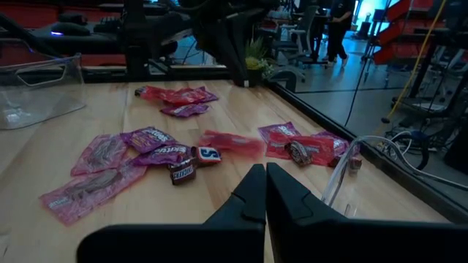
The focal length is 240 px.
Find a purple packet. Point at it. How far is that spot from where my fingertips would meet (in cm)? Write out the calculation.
Where the fingertips would meet: at (259, 173), depth ≈ 10.9 cm
Purple packet: at (186, 110), depth ≈ 49.8 cm
Ahead = object depth - fingertip depth = 49.8 - 10.9 = 38.9 cm
Right of the fingertips ≈ -11.5 cm
Down from the fingertips ≈ -6.5 cm
Straight-line distance = sqrt(ahead^2 + right^2 + down^2) = sqrt(38.9^2 + (-11.5)^2 + (-6.5)^2) = 41.1 cm
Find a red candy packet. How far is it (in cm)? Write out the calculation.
Pixel: (246, 146)
Opposite edges: (202, 136), (263, 150)
Size in pixels = sqrt((263 - 202)^2 + (150 - 136)^2) = 63 px
Real size ≈ 10.8 cm
Distance from the camera = focal length * real size / size in pixels = 240 * 10.8 / 63 = 41.1 cm
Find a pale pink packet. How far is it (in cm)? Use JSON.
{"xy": [287, 128], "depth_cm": 46.4}
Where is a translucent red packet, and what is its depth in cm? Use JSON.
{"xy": [103, 153], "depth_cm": 35.5}
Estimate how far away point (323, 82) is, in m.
3.888
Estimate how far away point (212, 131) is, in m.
0.431
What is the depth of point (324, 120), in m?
0.493
